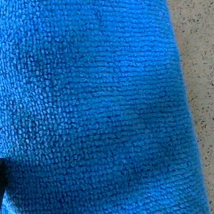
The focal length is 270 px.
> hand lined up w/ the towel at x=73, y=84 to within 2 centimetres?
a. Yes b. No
b
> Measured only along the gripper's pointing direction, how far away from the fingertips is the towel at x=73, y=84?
0.006 metres
